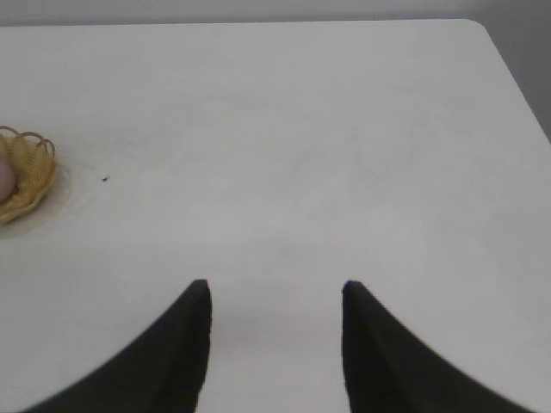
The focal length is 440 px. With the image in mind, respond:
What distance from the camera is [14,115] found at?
46.9cm

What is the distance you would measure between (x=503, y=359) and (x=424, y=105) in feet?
0.862

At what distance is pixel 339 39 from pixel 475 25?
174 millimetres

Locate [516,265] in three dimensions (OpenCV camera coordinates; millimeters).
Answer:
(177, 51, 332)

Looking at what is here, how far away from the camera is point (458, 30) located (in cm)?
54.7

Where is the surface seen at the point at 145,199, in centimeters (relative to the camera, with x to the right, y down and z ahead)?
(-11.7, 0.2, 38.8)

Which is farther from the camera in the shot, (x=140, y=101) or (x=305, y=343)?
(x=140, y=101)

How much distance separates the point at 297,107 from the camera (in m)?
0.464

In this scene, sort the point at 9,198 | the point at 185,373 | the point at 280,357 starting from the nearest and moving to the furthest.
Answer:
the point at 185,373
the point at 280,357
the point at 9,198

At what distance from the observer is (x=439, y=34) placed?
54.0 cm

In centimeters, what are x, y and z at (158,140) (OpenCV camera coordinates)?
(-11.8, -5.6, 43.7)

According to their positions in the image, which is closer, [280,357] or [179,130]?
[280,357]

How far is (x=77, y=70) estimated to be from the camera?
0.521m

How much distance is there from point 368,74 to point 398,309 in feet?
0.925

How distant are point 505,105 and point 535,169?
0.289 feet

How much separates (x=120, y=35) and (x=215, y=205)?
12.60 inches

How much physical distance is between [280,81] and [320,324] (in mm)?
287

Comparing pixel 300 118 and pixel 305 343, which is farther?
pixel 300 118

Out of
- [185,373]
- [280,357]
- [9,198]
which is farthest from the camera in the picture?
[9,198]

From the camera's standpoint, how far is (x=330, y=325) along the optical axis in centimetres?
30.6

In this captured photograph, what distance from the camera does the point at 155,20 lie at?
60.3 cm

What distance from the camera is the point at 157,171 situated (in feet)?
1.343

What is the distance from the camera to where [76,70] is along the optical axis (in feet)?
1.714
